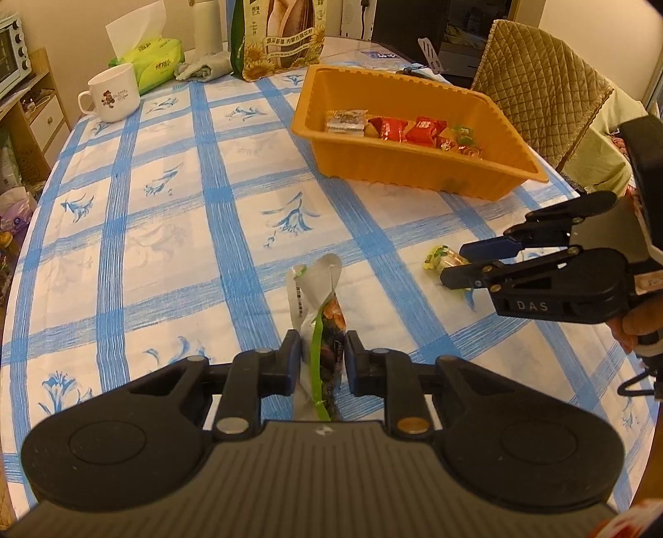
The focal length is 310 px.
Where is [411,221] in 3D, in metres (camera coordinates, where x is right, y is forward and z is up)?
(0.084, 0.286, 0.039)

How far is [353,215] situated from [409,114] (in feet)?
0.750

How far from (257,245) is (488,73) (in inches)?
38.15

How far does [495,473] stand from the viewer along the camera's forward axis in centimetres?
4.0

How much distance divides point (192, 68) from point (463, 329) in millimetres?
584

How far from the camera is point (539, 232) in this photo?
192 mm

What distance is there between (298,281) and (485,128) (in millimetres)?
376

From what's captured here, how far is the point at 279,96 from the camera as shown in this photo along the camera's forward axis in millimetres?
431

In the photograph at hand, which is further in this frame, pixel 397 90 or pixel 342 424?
pixel 397 90

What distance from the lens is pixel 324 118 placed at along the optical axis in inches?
15.12

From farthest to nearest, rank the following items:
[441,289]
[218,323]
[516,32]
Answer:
[516,32] → [441,289] → [218,323]

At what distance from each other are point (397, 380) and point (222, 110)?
442 millimetres

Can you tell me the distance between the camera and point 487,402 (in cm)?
6.3

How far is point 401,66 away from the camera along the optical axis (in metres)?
0.553

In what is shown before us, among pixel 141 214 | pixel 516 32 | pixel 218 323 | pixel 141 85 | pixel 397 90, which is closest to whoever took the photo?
pixel 218 323

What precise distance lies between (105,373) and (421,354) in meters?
0.237

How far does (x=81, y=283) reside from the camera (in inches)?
8.66

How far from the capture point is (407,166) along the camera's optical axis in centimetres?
28.4

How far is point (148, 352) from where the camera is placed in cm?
19.4

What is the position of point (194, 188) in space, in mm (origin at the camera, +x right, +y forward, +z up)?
(-134, 296, 76)

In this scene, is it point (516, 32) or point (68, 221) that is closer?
point (68, 221)

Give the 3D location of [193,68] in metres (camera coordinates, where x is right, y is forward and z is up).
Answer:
(-0.237, 0.448, 0.352)

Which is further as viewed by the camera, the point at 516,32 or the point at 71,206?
the point at 516,32
